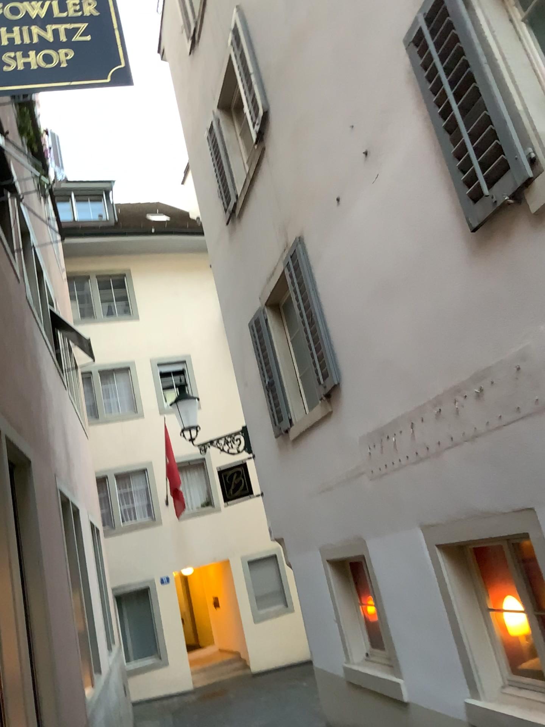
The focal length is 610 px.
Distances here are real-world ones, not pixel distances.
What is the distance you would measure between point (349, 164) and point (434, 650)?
3803 mm

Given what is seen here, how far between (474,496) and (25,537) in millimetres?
2968

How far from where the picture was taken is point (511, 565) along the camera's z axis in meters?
3.88

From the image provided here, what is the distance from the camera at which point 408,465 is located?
4.56 meters

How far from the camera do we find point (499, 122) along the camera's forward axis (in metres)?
3.08

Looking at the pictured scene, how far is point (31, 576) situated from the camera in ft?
13.7

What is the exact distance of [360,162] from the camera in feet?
15.3

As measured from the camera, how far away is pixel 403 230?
4203 millimetres

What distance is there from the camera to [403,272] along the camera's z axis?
4281 millimetres

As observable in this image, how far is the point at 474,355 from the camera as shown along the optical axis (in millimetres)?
3656

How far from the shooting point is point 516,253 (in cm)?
317

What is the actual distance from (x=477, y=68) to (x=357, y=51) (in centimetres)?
153

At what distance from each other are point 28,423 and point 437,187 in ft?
11.2

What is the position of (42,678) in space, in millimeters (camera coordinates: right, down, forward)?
(-1631, 2303, 4320)

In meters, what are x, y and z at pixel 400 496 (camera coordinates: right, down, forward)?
(1.01, 1.10, 4.72)

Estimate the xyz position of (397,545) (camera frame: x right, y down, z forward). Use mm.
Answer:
(1010, 1514, 4840)

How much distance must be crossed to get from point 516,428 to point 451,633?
1.79 metres
